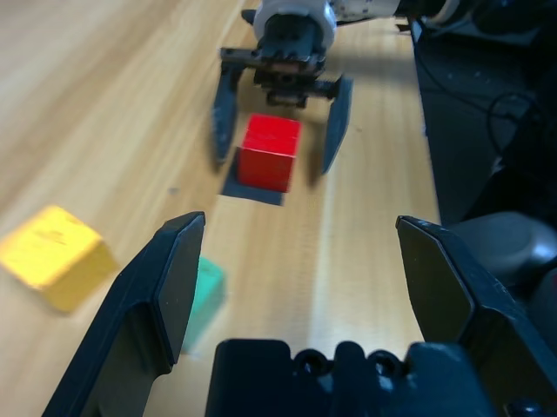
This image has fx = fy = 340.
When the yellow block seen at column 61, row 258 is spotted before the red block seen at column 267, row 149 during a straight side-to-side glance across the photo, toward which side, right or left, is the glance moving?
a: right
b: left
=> a
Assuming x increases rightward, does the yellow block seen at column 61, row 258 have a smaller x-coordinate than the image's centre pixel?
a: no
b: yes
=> b
